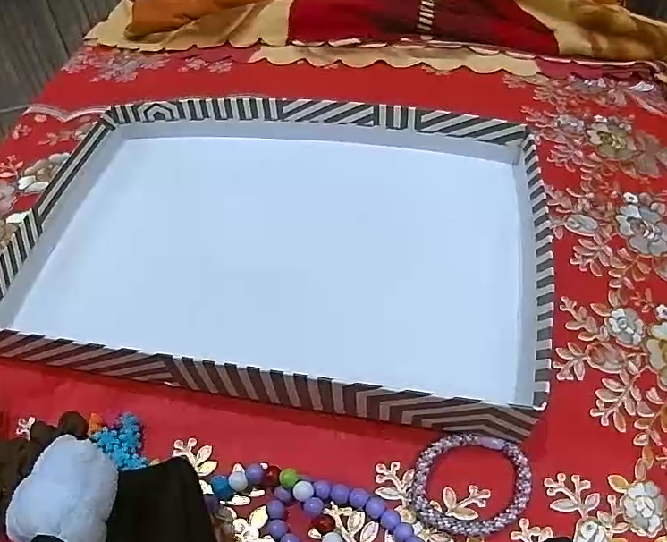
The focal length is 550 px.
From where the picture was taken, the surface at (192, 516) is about 8.0 inches away.
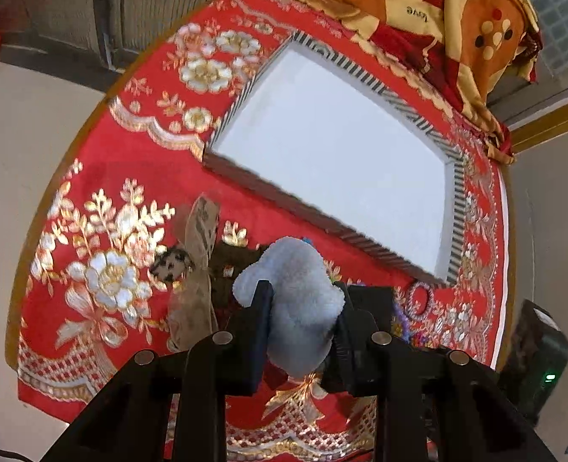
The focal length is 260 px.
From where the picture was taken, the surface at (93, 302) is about 6.9 inches away.
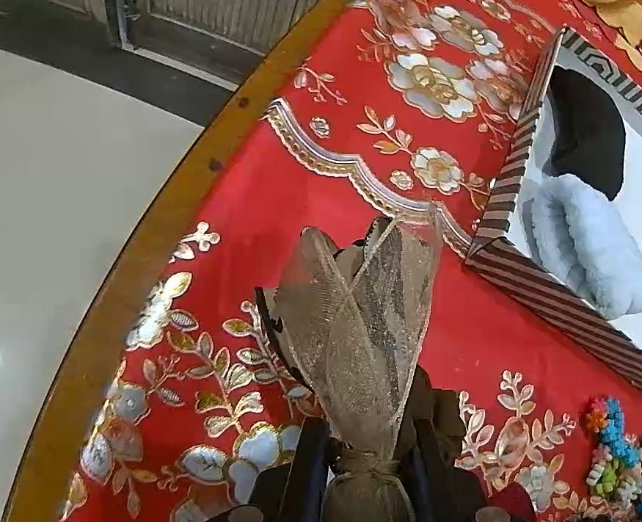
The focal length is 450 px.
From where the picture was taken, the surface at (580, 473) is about 7.8 inches away.
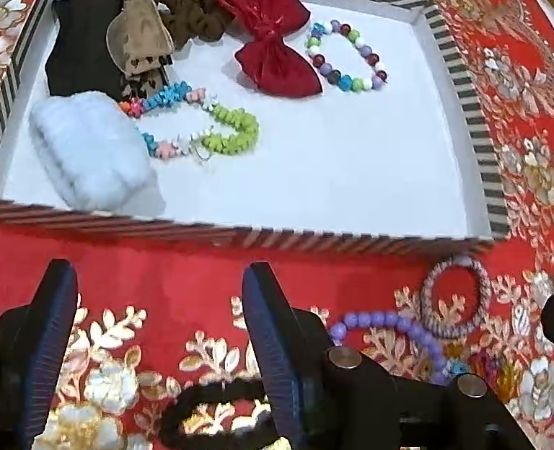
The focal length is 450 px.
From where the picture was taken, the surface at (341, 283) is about 10.6 inches away.
